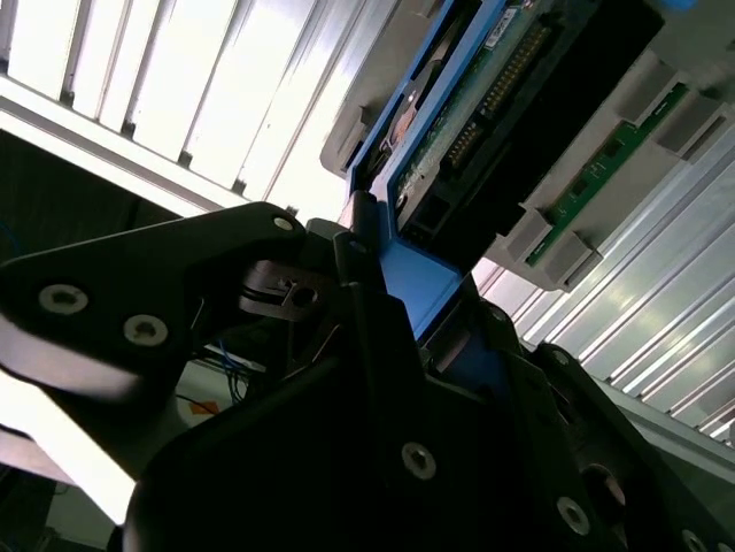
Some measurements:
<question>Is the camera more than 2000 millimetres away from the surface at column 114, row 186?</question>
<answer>No</answer>
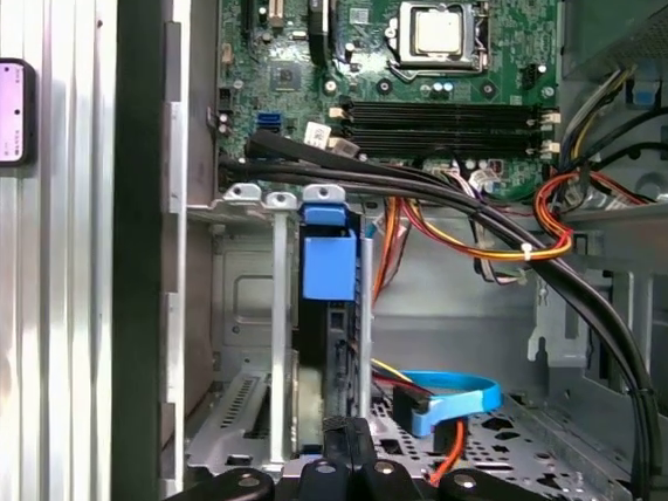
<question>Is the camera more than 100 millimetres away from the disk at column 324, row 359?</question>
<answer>Yes</answer>
